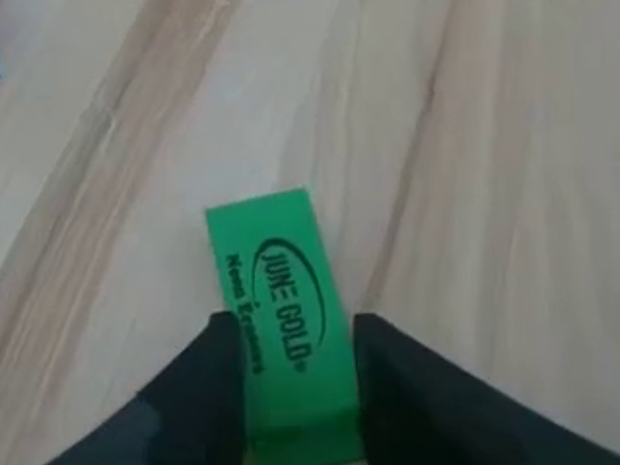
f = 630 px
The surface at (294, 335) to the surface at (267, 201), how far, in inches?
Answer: About 0.9 in apart.
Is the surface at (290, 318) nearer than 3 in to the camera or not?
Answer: no
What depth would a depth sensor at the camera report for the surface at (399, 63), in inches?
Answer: Depth: 4.6 in.
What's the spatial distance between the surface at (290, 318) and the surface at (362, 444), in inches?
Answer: My estimate is 0.9 in.
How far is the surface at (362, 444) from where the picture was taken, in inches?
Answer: 3.9 in from the camera.
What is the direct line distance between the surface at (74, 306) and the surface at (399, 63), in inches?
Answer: Roughly 2.8 in in a straight line.
